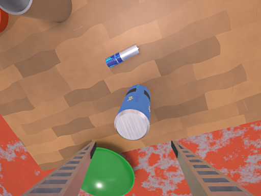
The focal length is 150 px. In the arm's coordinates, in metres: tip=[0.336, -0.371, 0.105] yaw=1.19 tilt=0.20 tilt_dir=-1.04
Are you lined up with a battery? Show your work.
Battery: pixel (122, 55)
Going straight down, the gripper lands at: (136, 126)
Offset right in the picture ≈ -0.038 m
Offset up in the picture ≈ 0.088 m
Picture right, in the arm's axes = (cos(yaw), sin(yaw)) = (cos(1.19), sin(1.19)) = (0.372, 0.928)
Picture up, in the arm's axes = (-sin(yaw), cos(yaw)) = (-0.928, 0.372)
Move = offset right × picture right + offset up × picture up = -0.038 × (0.372, 0.928) + 0.088 × (-0.928, 0.372) = (-0.096, -0.003) m
New position = tip + move = (0.336, -0.371) + (-0.096, -0.003) = (0.240, -0.374) m
Length of the move = √((-0.096)² + (-0.003)²) = 0.096 m
Lined up (within 0.02 m)? 0.096 ≥ 0.02, so no
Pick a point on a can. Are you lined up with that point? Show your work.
Can: pixel (134, 113)
Going straight down, the gripper lands at: (136, 126)
Offset right in the picture ≈ -0.004 m
Offset up in the picture ≈ 0.020 m
Picture right, in the arm's axes = (cos(yaw), sin(yaw)) = (cos(1.19), sin(1.19)) = (0.372, 0.928)
Picture up, in the arm's axes = (-sin(yaw), cos(yaw)) = (-0.928, 0.372)
Move = offset right × picture right + offset up × picture up = -0.004 × (0.372, 0.928) + 0.020 × (-0.928, 0.372) = (-0.020, 0.004) m
New position = tip + move = (0.336, -0.371) + (-0.020, 0.004) = (0.316, -0.367) m
Length of the move = √((-0.020)² + 0.004²) = 0.02040 m
Lined up (within 0.02 m)? 0.02040 ≥ 0.02, so no
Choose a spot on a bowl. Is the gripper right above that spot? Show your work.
Bowl: pixel (108, 174)
Going straight down, the gripper lands at: (136, 126)
Offset right in the picture ≈ -0.099 m
Offset up in the picture ≈ -0.253 m
Picture right, in the arm's axes = (cos(yaw), sin(yaw)) = (cos(1.19), sin(1.19)) = (0.372, 0.928)
Picture up, in the arm's axes = (-sin(yaw), cos(yaw)) = (-0.928, 0.372)
Move = offset right × picture right + offset up × picture up = -0.099 × (0.372, 0.928) + (-0.253) × (-0.928, 0.372) = (0.198, -0.186) m
New position = tip + move = (0.336, -0.371) + (0.198, -0.186) = (0.534, -0.557) m
Length of the move = √(0.198² + (-0.186)²) = 0.272 m
Lined up (within 0.02 m)? 0.272 ≥ 0.02, so no
